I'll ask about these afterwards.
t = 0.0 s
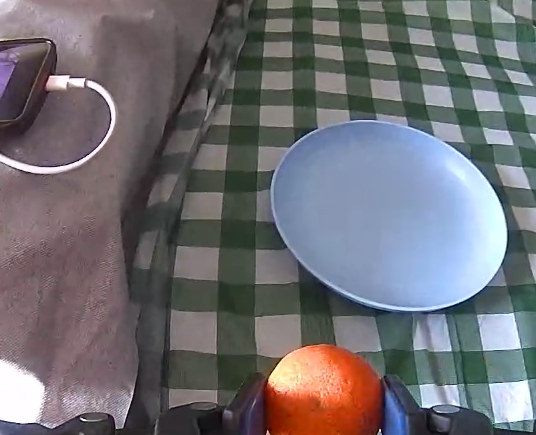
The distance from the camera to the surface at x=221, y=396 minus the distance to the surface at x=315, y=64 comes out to -230 millimeters.
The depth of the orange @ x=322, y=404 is 119 millimeters.
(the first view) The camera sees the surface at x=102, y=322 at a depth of 262 millimeters.
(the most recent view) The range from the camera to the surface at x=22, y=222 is 236 millimeters.
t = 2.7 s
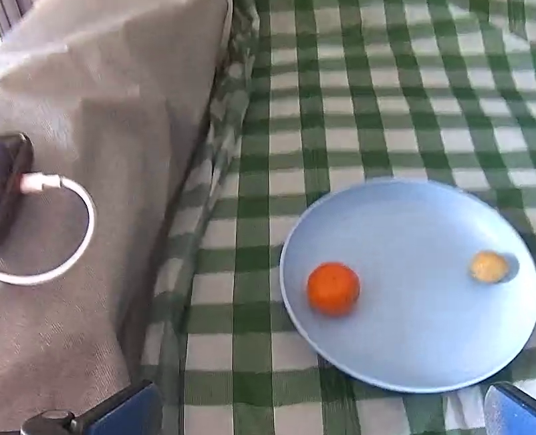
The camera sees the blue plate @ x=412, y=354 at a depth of 329 millimeters.
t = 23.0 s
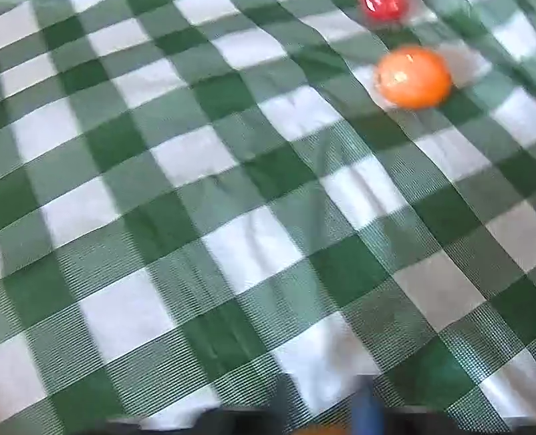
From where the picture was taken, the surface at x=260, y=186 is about 228 millimeters away.
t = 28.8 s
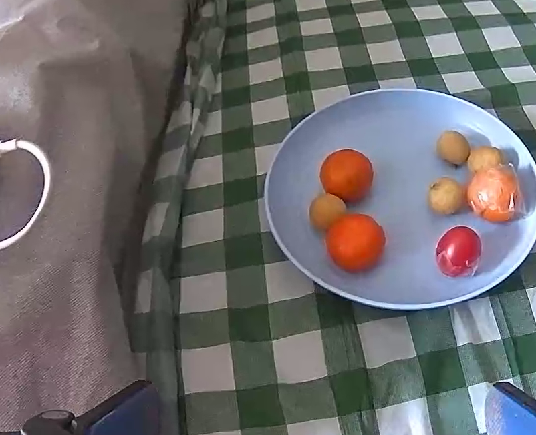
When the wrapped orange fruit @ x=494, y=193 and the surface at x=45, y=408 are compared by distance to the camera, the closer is the surface at x=45, y=408.
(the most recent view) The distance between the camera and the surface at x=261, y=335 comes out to 318 millimeters.
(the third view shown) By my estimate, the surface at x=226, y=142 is 241 millimeters from the camera.
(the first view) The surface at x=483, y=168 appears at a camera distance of 464 millimeters.
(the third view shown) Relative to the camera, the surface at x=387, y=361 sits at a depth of 182 millimeters.
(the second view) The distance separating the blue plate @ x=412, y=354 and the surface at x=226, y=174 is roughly 245 millimeters.
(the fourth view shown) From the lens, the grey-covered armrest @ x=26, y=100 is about 288 millimeters away.
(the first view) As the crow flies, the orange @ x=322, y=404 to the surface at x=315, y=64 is 478 millimeters.
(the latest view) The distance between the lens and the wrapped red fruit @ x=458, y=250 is 294 millimeters.
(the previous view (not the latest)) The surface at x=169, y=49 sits 278 millimeters from the camera.
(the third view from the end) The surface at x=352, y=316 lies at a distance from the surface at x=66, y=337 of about 205 millimeters.
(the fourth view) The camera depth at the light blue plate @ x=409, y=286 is 310 millimeters.
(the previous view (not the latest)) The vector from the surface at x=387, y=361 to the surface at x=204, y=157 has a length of 126 millimeters.
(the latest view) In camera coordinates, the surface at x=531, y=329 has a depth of 282 millimeters.
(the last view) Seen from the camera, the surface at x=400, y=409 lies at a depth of 271 millimeters.
